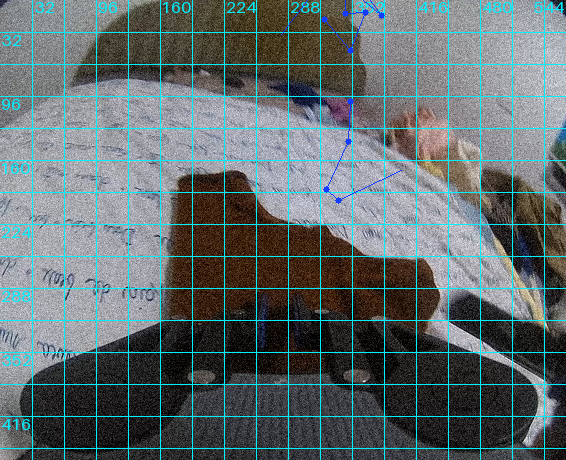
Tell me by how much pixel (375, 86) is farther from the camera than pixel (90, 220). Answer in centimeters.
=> Something like 176.9 cm.
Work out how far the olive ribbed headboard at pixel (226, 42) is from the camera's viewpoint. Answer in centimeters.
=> 98.1 cm from the camera.
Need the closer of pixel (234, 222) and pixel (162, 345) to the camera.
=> Pixel (162, 345) is in front.
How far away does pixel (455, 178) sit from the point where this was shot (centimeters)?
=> 79.4 cm.
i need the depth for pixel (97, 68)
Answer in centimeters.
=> It's roughly 67.2 cm from the lens.
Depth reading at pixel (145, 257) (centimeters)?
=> Looks like 21.9 cm.
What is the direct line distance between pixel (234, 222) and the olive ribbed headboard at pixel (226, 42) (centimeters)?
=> Straight line: 116.7 cm.
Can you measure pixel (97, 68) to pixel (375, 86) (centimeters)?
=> Around 213.3 cm.
